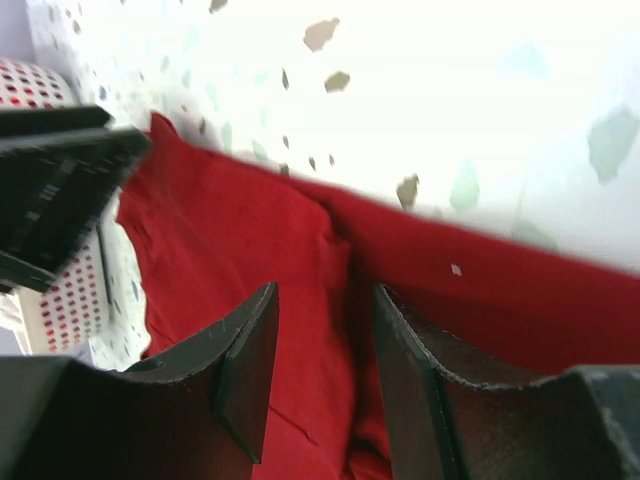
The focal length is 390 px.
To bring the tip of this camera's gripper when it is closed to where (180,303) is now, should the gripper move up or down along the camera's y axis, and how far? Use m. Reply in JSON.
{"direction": "down", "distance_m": 0.023}

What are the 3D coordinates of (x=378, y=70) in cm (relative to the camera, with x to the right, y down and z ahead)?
(1.8, -6.2, 13.8)

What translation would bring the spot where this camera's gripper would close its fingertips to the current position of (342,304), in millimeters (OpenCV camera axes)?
(7, 6, 11)

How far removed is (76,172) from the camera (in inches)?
7.06

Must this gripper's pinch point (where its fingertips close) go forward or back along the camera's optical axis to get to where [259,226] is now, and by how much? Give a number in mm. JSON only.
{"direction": "forward", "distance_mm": 42}

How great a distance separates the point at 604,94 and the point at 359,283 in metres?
0.10

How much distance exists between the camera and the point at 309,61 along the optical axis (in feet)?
0.52

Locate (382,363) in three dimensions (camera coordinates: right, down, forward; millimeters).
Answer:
(17, 37, 125)

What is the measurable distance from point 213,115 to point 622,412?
22.6 cm

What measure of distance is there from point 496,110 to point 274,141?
0.346 feet

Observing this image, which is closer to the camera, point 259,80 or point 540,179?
point 540,179

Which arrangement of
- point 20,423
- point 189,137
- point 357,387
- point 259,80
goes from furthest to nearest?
point 189,137, point 259,80, point 357,387, point 20,423

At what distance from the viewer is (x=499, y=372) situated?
0.224 ft

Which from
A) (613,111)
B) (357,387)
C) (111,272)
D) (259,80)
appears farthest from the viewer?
(111,272)

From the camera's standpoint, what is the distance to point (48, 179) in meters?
0.17

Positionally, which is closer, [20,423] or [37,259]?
[20,423]

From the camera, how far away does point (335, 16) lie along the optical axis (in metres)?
0.15

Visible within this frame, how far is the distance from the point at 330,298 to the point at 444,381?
0.10m

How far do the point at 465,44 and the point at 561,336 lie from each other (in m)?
0.09

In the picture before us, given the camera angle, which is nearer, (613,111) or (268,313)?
(613,111)

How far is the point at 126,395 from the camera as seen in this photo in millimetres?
44

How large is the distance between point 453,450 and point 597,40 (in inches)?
3.86

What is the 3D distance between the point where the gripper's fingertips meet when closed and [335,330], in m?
0.02

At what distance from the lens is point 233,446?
0.269 feet

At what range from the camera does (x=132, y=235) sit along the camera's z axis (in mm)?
337

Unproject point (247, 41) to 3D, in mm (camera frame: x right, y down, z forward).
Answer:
(-38, -97, 185)

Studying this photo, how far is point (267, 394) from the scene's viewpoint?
12.3cm
